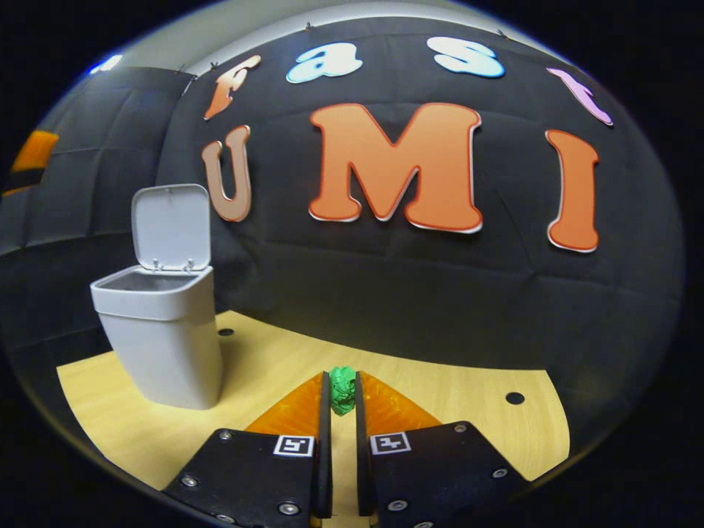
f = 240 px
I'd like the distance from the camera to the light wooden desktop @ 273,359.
The z-distance from the camera to the light wooden desktop @ 273,359 is 0.469 metres.

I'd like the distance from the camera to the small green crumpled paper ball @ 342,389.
The z-distance from the camera to the small green crumpled paper ball @ 342,389 is 0.118 metres.

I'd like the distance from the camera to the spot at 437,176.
The z-distance from the camera to the spot at 437,176 is 0.367 metres.

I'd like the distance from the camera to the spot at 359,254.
The z-distance from the camera to the spot at 359,254 is 0.471 metres.

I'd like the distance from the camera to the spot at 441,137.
The z-distance from the camera to the spot at 441,137 is 0.345 metres.

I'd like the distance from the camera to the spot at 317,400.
The z-distance from the camera to the spot at 317,400 is 0.096 metres.

